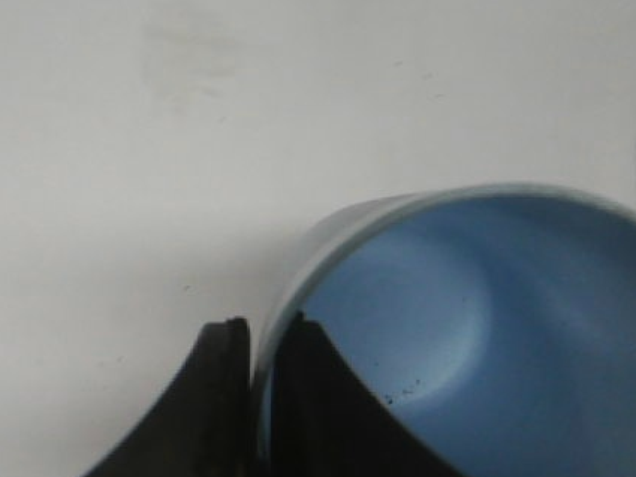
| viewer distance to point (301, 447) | 86 millimetres |
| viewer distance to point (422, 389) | 193 millimetres |
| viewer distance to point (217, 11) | 289 millimetres |
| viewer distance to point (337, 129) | 295 millimetres |
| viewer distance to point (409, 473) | 77 millimetres |
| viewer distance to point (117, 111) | 280 millimetres |
